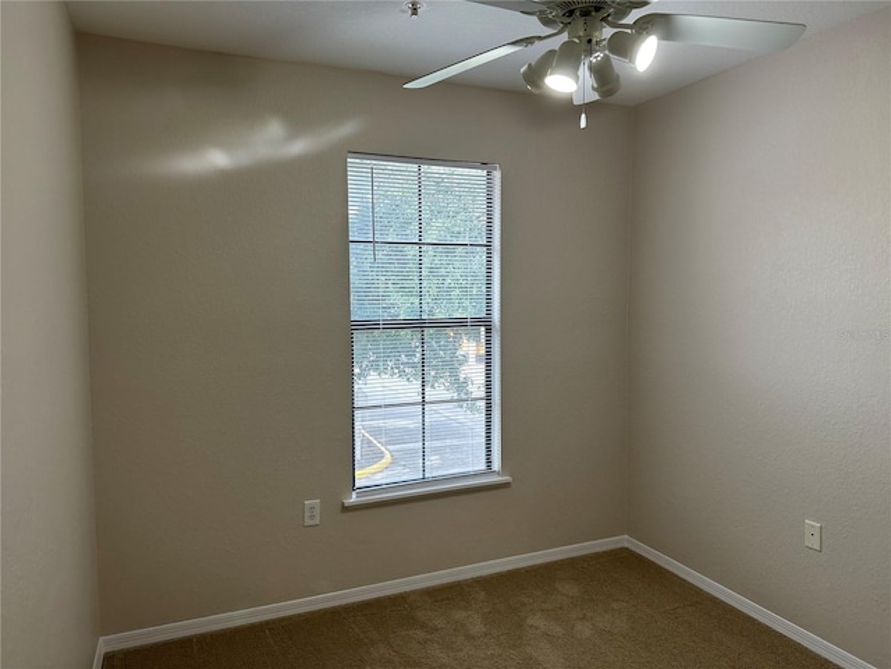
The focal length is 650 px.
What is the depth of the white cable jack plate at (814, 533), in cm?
255.3
